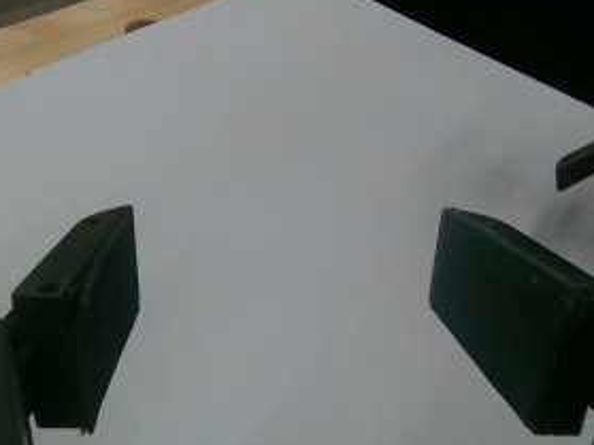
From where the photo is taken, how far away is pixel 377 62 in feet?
1.584

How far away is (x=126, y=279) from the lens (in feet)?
0.295

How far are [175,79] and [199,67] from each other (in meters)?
0.031

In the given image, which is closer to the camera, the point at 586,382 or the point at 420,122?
the point at 586,382

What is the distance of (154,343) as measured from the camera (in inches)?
9.38

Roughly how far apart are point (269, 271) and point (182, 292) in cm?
5.7

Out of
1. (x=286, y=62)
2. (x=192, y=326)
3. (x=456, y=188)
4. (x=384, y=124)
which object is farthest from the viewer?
(x=286, y=62)

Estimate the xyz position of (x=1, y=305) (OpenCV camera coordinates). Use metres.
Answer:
(-0.159, 0.045, 0.229)

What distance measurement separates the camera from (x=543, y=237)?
1.216 ft

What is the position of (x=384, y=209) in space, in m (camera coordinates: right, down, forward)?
(0.062, -0.009, 0.348)

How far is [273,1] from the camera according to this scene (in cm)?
51.9

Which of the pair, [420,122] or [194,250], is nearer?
[194,250]

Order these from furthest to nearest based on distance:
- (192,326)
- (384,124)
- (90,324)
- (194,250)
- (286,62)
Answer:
(286,62) → (384,124) → (194,250) → (192,326) → (90,324)

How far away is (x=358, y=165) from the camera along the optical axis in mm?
374

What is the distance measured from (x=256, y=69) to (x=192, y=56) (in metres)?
0.060

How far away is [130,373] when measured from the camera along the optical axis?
0.225 metres

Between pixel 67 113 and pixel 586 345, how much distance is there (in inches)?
13.82

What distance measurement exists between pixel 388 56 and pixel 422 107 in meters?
0.083

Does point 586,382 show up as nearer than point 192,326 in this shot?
Yes

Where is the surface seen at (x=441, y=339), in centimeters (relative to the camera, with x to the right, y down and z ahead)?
(8.5, 7.0, 28.8)

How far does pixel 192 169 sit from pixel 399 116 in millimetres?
204

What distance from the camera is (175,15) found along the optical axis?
454mm

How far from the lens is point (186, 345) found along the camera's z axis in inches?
9.55
